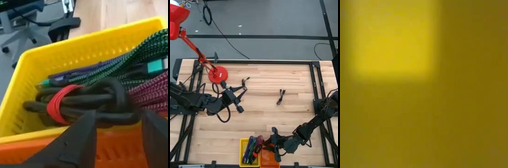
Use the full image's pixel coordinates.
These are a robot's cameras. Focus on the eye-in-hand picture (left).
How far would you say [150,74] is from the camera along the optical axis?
139 millimetres

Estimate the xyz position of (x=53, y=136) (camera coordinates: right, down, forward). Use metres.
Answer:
(-0.020, 0.035, 0.149)

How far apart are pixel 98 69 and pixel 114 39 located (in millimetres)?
59

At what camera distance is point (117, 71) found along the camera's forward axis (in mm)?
157

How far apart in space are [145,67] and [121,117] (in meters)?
0.041

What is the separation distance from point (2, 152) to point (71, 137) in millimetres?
105

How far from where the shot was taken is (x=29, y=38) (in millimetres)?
2185

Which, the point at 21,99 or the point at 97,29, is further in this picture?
the point at 97,29

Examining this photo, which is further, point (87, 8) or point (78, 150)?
point (87, 8)

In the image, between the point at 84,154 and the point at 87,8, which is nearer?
the point at 84,154

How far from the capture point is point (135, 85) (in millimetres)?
139

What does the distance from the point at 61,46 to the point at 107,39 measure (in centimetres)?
4.8

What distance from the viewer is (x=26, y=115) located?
0.682 ft

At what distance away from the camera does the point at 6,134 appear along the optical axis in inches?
7.16

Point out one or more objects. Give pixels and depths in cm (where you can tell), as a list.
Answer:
- black cable (96, 99)
- yellow bin (88, 59): 23.1 cm
- orange bin (115, 160): 14.7 cm

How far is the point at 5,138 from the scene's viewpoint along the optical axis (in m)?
0.164

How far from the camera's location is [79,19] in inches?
15.63

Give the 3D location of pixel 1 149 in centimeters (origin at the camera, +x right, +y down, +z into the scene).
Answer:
(-5.8, 4.6, 15.8)
